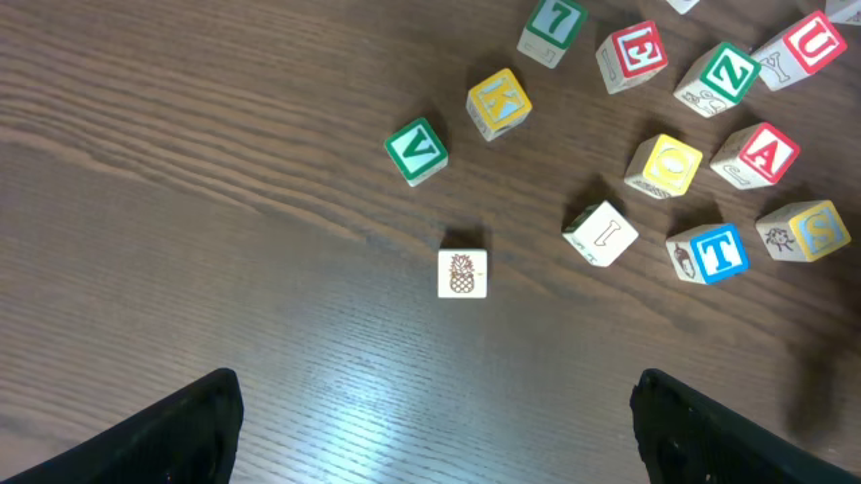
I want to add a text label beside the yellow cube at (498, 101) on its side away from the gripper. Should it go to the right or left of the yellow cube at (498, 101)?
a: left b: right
b: right
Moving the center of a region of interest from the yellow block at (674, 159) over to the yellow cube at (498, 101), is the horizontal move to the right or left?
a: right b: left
b: left
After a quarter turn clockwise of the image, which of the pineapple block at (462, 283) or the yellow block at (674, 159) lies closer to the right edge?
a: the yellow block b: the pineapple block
a: the yellow block
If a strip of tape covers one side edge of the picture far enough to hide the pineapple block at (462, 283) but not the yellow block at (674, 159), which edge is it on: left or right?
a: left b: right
a: left
